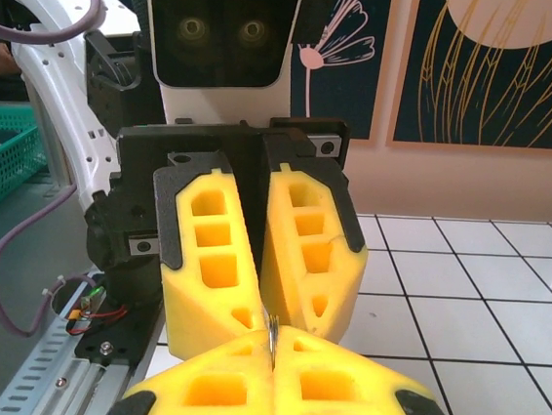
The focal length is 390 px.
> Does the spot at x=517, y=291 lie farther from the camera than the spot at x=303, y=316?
yep
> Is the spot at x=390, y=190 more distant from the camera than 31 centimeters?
yep
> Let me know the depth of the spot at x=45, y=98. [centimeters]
38.6
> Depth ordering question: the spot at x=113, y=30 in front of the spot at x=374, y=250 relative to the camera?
yep
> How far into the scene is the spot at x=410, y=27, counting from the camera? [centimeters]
60.9
